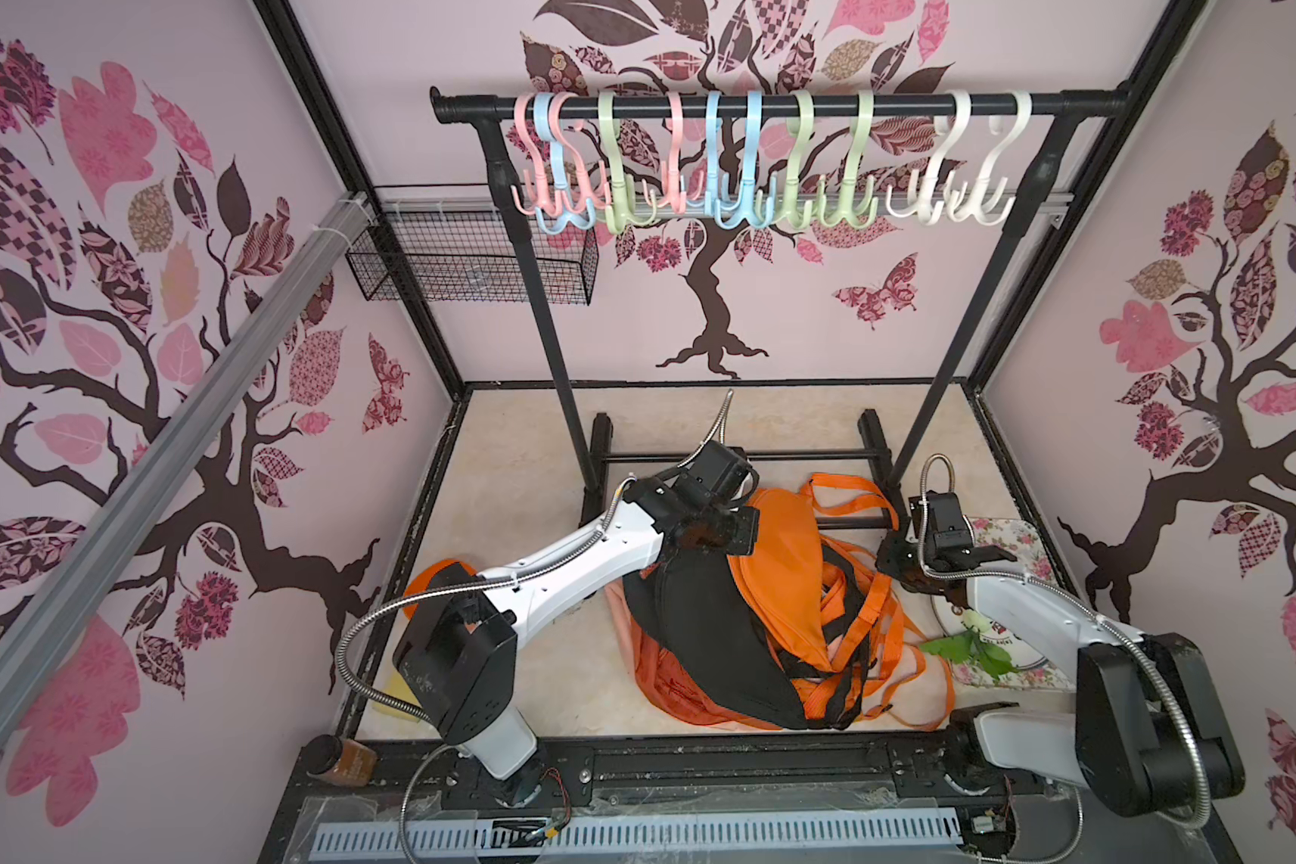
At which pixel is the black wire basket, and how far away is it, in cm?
(445, 260), 123.5 cm
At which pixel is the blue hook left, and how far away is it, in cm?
(542, 106), 51.2 cm
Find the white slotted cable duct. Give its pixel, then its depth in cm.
(933, 822), 71.7 cm
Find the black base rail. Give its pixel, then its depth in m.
(753, 774), 0.762 m
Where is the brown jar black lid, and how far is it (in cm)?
(351, 761), 71.5 cm
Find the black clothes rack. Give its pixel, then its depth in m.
(1061, 112), 0.529 m
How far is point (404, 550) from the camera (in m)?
1.02
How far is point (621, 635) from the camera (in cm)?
84.9
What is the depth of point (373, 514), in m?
0.92
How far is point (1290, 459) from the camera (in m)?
0.62
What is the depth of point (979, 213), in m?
0.60
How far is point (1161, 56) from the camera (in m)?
0.77
